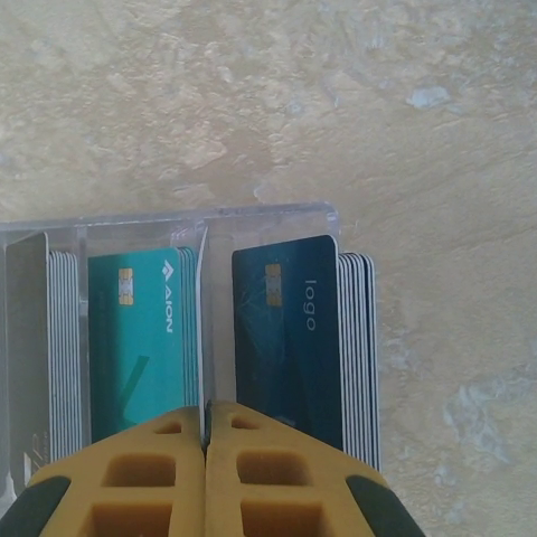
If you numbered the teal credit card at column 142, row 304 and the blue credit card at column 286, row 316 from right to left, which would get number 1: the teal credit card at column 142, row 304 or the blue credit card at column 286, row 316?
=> the blue credit card
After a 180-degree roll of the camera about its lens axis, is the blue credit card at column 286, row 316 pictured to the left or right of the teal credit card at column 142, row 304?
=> left
